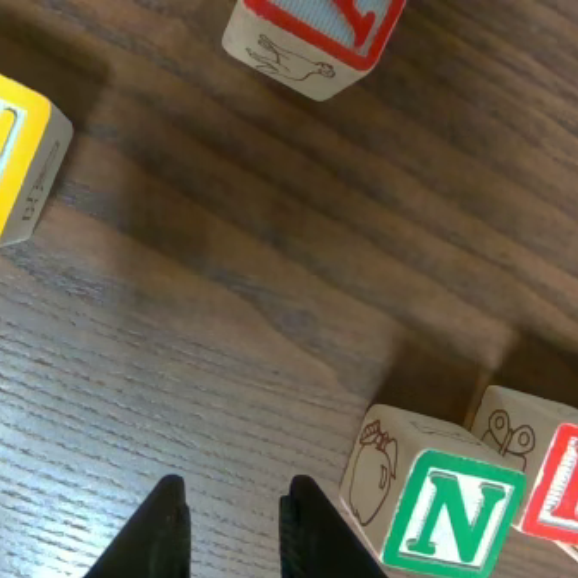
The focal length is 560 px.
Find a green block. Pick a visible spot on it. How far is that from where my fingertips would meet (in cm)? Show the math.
Where the fingertips would meet: at (225, 508), depth ≈ 9.5 cm
Green block: at (461, 492), depth ≈ 12.8 cm
Forward = object depth − fingertip depth = 12.8 − 9.5 = 3.3 cm
Right of the fingertips ≈ 5.4 cm
Down from the fingertips ≈ 0.8 cm
Straight-line distance = √(forward² + right² + down²) = √(3.3² + 5.4² + 0.8²) = 6.4 cm
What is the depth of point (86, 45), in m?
0.128
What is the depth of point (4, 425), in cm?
14.1
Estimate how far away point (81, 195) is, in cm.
13.4
